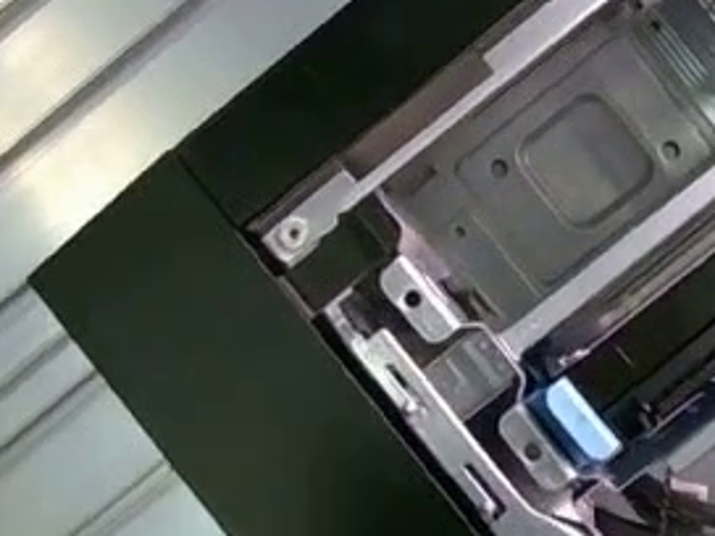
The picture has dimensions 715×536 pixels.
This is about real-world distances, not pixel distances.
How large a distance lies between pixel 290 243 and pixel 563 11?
64 mm

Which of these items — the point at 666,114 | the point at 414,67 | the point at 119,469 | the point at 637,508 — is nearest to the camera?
the point at 414,67

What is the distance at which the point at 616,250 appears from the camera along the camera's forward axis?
0.193 m

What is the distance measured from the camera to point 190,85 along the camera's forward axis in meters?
0.373

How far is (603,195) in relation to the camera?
13.47 inches

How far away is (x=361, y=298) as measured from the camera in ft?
0.626

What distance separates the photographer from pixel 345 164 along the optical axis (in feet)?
0.614

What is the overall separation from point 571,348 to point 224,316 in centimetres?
6.7

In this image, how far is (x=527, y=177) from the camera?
0.346 meters

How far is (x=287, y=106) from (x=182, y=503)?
0.222 m

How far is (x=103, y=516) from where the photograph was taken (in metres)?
0.374

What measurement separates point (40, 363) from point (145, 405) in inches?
8.12

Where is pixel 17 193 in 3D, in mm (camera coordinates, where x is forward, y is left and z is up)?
(383, 119, 26)

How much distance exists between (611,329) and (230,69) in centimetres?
21.4

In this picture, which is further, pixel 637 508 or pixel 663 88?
pixel 663 88

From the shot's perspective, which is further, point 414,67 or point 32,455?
point 32,455

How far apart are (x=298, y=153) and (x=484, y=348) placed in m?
0.051

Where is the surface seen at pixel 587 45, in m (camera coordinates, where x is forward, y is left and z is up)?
(0.345, -0.077, 0.074)

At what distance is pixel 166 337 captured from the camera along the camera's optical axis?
187 millimetres

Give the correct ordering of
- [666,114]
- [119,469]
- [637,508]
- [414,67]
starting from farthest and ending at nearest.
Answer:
[119,469] → [666,114] → [637,508] → [414,67]

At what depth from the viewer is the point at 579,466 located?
0.191m

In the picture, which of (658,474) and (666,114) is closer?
(658,474)

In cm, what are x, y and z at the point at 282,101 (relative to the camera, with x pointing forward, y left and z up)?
(18.4, 1.3, 2.9)
